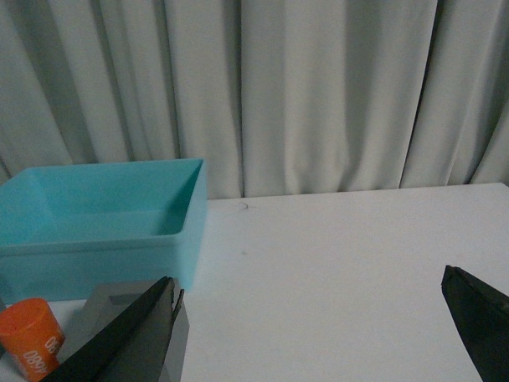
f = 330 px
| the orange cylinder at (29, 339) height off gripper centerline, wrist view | down 20.4 cm |
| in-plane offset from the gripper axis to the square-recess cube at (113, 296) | left 17.2 cm, down 18.9 cm |
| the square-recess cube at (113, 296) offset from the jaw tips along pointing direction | 17.8 cm |
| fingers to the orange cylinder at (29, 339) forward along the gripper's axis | 13.5 cm |
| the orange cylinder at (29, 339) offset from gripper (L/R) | left 24.0 cm |
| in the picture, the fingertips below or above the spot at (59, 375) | above |
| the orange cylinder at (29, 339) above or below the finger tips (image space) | below |
